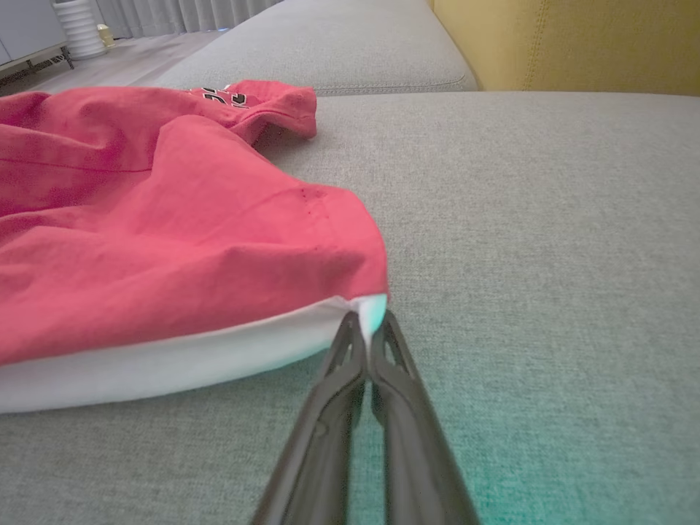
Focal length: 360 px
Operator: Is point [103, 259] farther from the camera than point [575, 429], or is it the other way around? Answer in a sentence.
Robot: From the camera's viewpoint, the farther of point [103, 259] and point [575, 429] is point [103, 259].
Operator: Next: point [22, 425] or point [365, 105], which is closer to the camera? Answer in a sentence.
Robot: Of point [22, 425] and point [365, 105], nearest the camera position is point [22, 425].
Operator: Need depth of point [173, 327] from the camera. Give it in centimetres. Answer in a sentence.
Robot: Point [173, 327] lies at roughly 11.7 centimeters from the camera.
